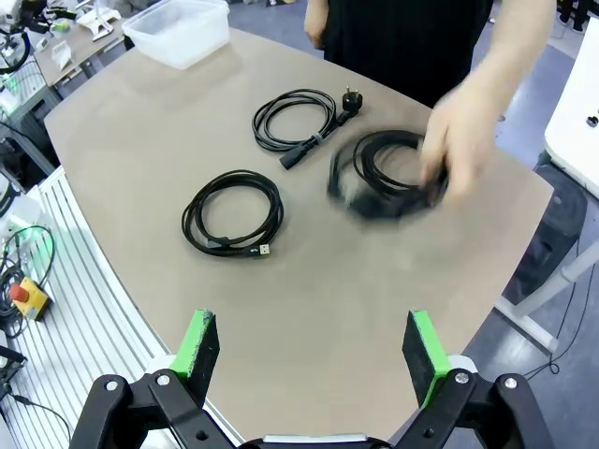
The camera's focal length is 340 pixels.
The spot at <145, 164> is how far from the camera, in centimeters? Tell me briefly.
Approximately 60.6 centimeters.
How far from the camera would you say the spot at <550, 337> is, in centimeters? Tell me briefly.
Roughly 108.1 centimeters from the viewpoint.
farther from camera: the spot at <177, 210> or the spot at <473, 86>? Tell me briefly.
The spot at <177, 210> is further.
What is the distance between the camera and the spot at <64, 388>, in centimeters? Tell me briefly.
54.5 centimeters or so.
